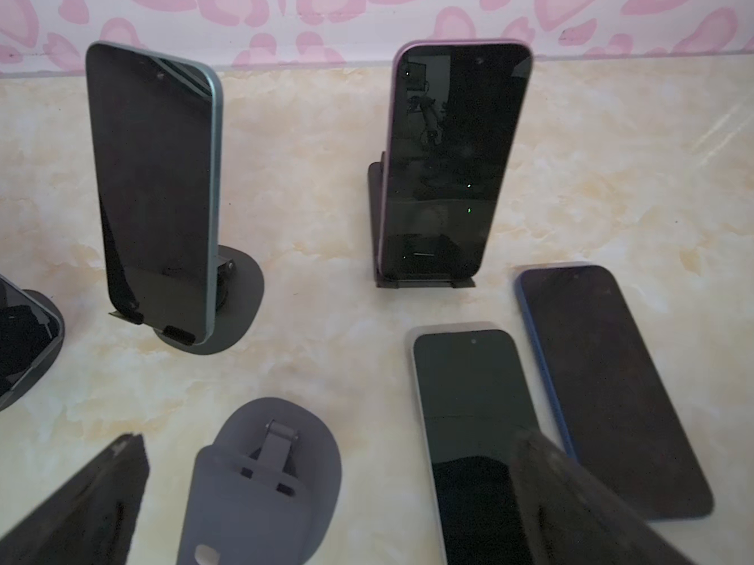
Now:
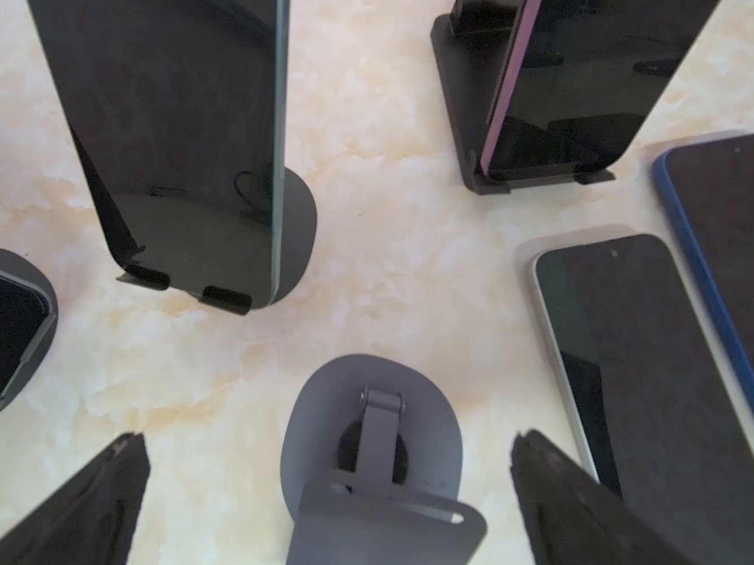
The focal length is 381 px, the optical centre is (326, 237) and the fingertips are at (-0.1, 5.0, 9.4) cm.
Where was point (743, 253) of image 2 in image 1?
[574, 353]
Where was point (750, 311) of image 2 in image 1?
[573, 397]
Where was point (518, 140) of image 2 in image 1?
[398, 250]
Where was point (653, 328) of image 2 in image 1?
[496, 402]
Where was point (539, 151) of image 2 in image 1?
[416, 259]
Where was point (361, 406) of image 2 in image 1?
[264, 433]
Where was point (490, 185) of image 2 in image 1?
[385, 281]
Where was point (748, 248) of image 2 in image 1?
[577, 349]
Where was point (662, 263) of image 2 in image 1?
[508, 353]
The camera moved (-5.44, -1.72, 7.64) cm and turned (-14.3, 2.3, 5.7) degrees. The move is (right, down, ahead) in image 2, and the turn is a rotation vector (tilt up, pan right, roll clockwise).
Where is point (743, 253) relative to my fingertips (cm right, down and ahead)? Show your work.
Same point in image 1: (574, 353)
Lens distortion: small
With the camera's turn undone = (574, 353) rotated by (14.3, -2.3, -5.7) degrees = (550, 230)
Shift in x = 550 - 743 = -193 px
Pixels from centre = 550 - 326 = 224 px
Depth = (focal length * move right - pixels from centre * move ahead) / shift = (381 * (-5.44) - 224 * 7.64) / (-193) = (-2072.64 - 1711.36) / (-193) = -3784 / (-193) = 19.6 cm
Right of the camera = (x - centre x) * depth / focal length = (743 - 326) * 19.6 / 381 = 21.5 cm
Down from the camera = (y - centre y) * depth / focal length = (253 - 237) * 19.6 / 381 = 0.8 cm
From the fingertips = (right, down, depth) - fingertips = (21.5, 0.8, 19.6) - (-0.1, 5.0, 9.4) = (21.6, -4.2, 10.2) cm
Would closing now pinch that exact spot? no
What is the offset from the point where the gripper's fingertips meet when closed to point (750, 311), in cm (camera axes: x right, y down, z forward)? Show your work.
Same point in image 1: (573, 397)
Lens distortion: small
With the camera's turn undone = (573, 397) rotated by (14.3, -2.3, -5.7) degrees = (547, 270)
Shift in x = 547 - 750 = -203 px
Pixels from centre = 547 - 326 = 221 px
Depth = (focal length * move right - pixels from centre * move ahead) / shift = (381 * (-5.44) - 221 * 7.64) / (-203) = (-2072.64 - 1688.44) / (-203) = -3761.08 / (-203) = 18.5 cm
Right of the camera ≈ 20.7 cm
Down from the camera ≈ 3.4 cm
From the fingertips = (right, down, depth) - fingertips = (20.7, 3.4, 18.5) - (-0.1, 5.0, 9.4) = (20.8, -1.6, 9.1) cm
Would closing now pinch that exact spot? no
